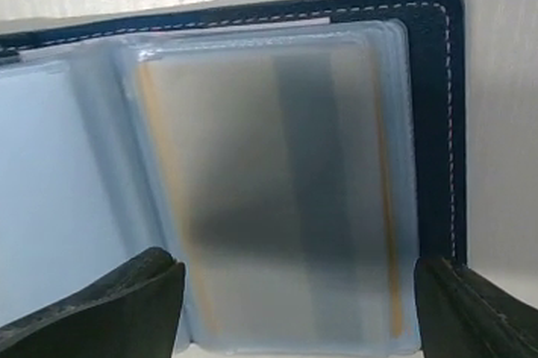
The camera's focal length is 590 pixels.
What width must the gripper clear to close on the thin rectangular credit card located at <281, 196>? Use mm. My estimate is 68 millimetres.
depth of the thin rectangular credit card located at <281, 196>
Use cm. Looks like 15.2 centimetres.
